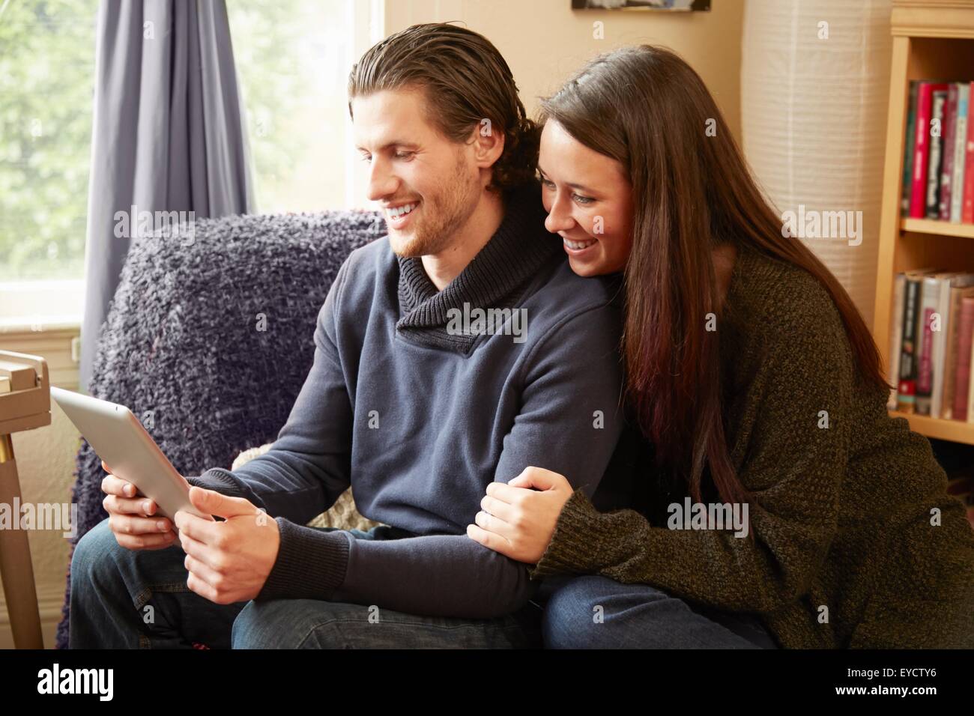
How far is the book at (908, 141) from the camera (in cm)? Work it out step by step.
Opposite edges: (913, 81), (904, 216)
Physical span: about 27.5 cm
Span in the image = sqrt((913 - 904)^2 + (216 - 81)^2) = 135 px
Focal length: about 1110 px
Depth = focal length * physical span / span in the image = 1110 * 27.5 / 135 = 226.1 cm
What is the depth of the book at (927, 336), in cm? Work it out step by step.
Opposite edges: (931, 275), (921, 413)
Physical span: about 28.6 cm
Span in the image = sqrt((931 - 921)^2 + (413 - 275)^2) = 138 px
Depth = focal length * physical span / span in the image = 1110 * 28.6 / 138 = 230.0 cm
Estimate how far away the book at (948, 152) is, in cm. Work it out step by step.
Opposite edges: (952, 84), (942, 219)
Physical span: about 27.2 cm
Span in the image = sqrt((952 - 942)^2 + (219 - 84)^2) = 135 px
Depth = focal length * physical span / span in the image = 1110 * 27.2 / 135 = 223.6 cm
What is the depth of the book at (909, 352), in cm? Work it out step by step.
Opposite edges: (912, 275), (904, 410)
Physical span: about 28.3 cm
Span in the image = sqrt((912 - 904)^2 + (410 - 275)^2) = 135 px
Depth = focal length * physical span / span in the image = 1110 * 28.3 / 135 = 232.7 cm
